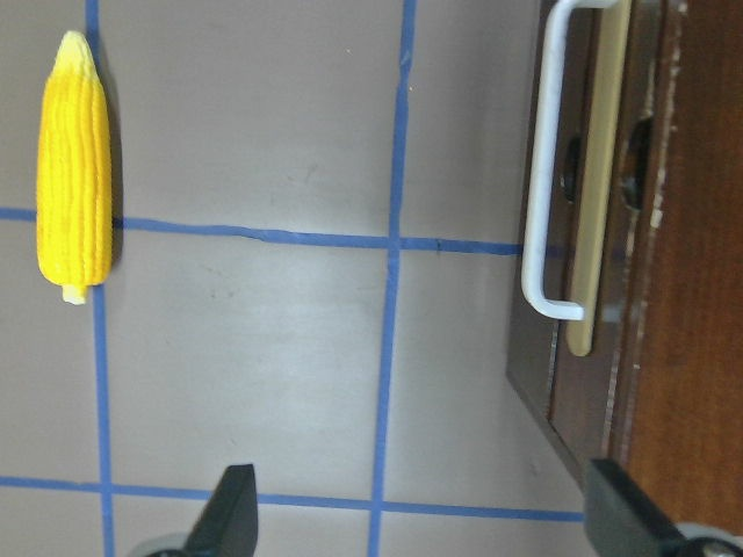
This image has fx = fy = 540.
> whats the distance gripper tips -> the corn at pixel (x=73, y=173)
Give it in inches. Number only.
14.1
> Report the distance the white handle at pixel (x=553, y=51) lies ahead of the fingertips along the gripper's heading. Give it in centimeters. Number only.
12.5
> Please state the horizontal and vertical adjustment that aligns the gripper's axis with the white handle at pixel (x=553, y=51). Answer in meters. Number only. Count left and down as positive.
[-0.075, -0.158]
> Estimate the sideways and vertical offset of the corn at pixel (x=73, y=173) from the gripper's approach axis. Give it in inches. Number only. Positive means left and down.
[9.2, -4.3]
